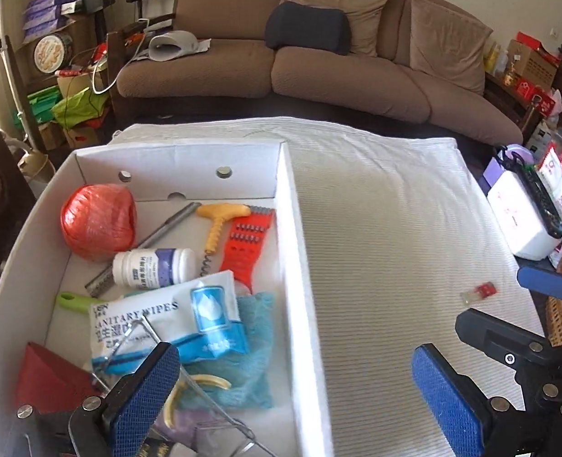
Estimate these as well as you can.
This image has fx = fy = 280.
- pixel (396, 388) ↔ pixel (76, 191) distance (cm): 43.8
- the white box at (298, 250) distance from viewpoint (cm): 23.8
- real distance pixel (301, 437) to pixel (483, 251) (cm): 42.7
